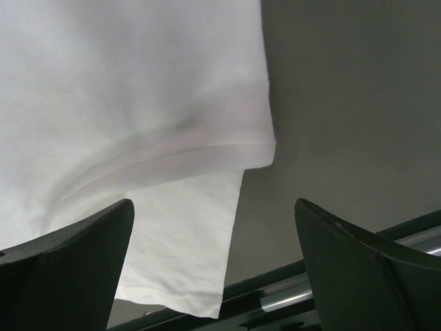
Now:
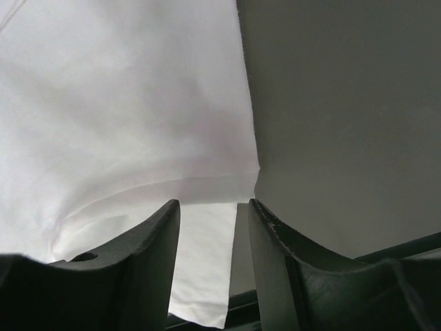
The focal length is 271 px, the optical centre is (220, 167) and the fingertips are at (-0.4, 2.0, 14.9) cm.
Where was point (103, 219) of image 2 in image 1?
[102, 198]
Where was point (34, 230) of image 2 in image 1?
[21, 218]
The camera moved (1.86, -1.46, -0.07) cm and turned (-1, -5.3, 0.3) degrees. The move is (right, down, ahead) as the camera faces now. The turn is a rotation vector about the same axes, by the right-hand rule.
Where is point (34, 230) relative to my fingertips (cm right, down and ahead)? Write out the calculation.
Match in image 1: (21, 218)
Lens distortion: small
Corrected for the turn = (21, 218) rotated by (1, 5.3, -0.3) degrees = (58, 211)
Parallax in x = 58 - 34 = 24 px
Pixels from centre = 58 - 220 = -162 px
Depth = (focal length * move right - pixels from centre * move ahead) / parallax = (271 * 1.86 - (-162) * (-0.07)) / 24 = (504.06 - 11.34) / 24 = 492.72 / 24 = 20.5 cm
Right of the camera ≈ -14.3 cm
Down from the camera ≈ 4.8 cm
From the fingertips = (right, down, depth) - fingertips = (-14.3, 4.8, 20.5) - (-0.4, 2.0, 14.9) = (-13.9, 2.8, 5.6) cm
Between the fingers? no
